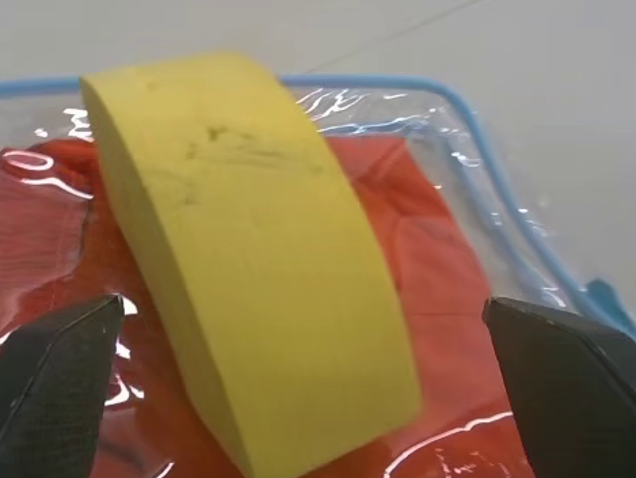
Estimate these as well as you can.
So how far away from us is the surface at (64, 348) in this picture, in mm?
70

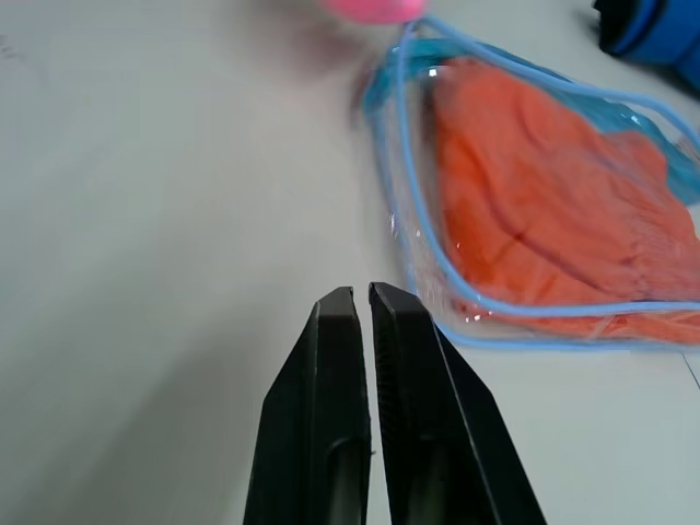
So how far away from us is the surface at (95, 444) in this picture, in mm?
112

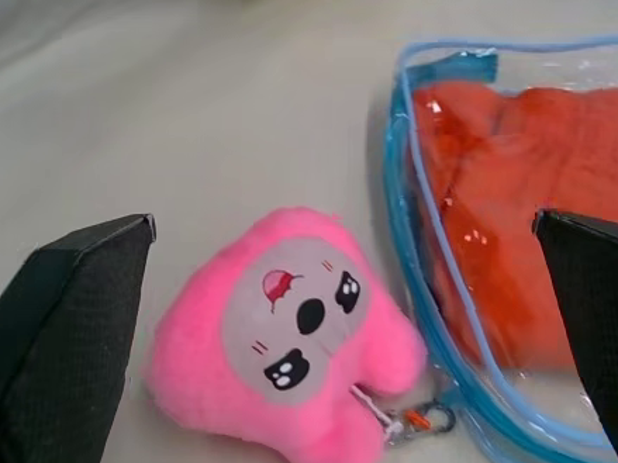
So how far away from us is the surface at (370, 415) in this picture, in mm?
203

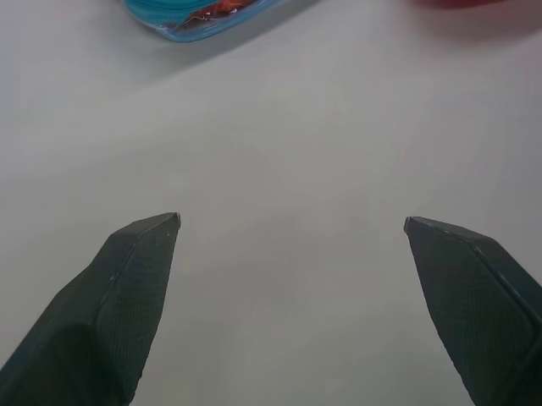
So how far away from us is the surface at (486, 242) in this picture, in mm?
72

